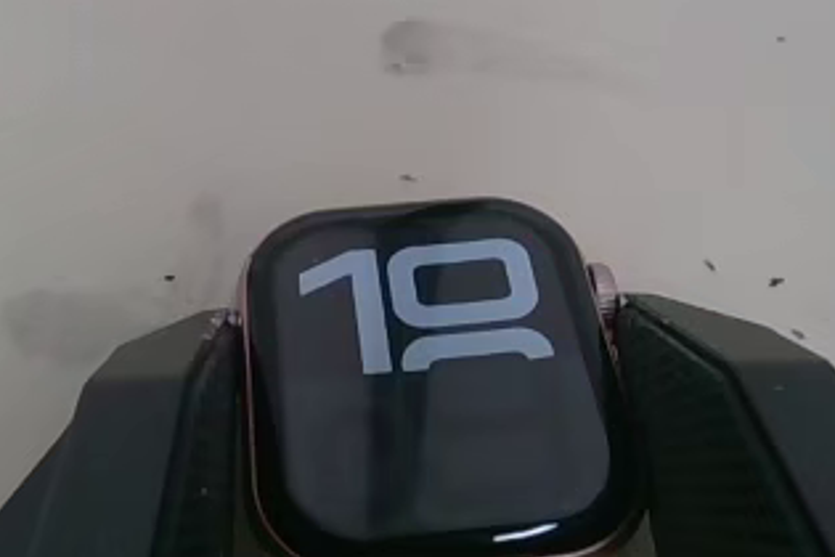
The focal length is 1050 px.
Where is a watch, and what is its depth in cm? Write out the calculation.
Position in the image: (441, 452)
Edges: (246, 415), (619, 383)
Size in the image = √((619 - 246)² + (415 - 383)²) = 374 px
Real size ≈ 3.3 cm
Depth = focal length · real size / size in the image = 1050 · 3.3 / 374 = 9.3 cm
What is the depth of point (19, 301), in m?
0.11
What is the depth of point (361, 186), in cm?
11.8
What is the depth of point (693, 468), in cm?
8.0
